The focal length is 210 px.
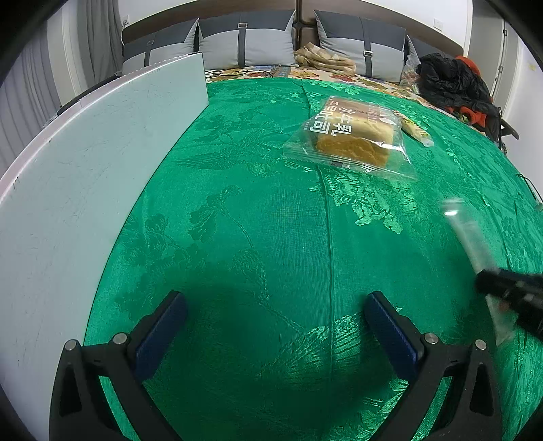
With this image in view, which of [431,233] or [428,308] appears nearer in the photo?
[428,308]

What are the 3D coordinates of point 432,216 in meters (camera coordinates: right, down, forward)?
(0.143, -0.015, 0.150)

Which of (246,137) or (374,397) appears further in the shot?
(246,137)

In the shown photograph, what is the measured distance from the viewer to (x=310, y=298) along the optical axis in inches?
4.47

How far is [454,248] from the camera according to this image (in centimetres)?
13.0

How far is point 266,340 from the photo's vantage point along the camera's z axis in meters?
0.100

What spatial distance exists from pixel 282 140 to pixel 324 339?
7.65 inches

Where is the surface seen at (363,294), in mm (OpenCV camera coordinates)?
(54, 37, 114)

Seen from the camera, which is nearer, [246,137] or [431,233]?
[431,233]

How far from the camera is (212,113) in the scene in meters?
0.270

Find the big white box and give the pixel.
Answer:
(85, 176)

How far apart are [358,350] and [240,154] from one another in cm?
19.2

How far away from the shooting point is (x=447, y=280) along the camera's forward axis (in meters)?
0.114

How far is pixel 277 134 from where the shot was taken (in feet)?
0.726

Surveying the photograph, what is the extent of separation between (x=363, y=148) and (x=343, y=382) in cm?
17.7

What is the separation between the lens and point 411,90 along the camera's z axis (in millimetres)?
804

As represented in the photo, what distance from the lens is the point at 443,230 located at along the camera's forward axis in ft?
0.461

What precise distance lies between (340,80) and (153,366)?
1.025 meters
